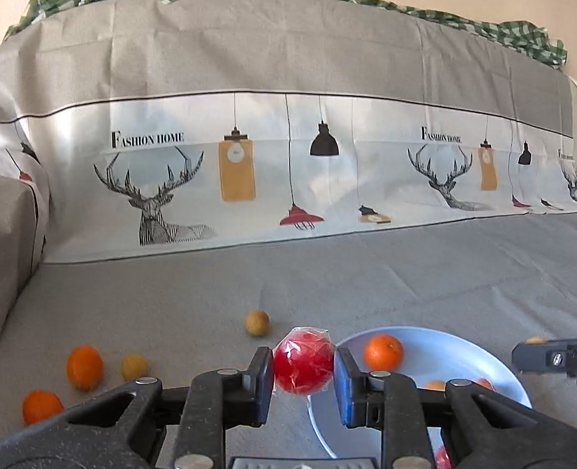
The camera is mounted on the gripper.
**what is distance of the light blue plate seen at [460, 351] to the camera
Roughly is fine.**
33 cm.

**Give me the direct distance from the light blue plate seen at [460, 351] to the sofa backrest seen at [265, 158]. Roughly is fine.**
47 cm.

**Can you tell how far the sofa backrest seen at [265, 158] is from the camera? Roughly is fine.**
67 cm.

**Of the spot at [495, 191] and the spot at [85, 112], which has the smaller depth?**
The spot at [85, 112].

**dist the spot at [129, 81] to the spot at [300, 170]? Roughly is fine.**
36 cm.

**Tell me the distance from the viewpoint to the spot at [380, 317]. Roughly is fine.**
42 cm.

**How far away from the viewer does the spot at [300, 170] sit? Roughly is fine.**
69 cm.

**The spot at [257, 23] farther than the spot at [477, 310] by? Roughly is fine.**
19 cm.

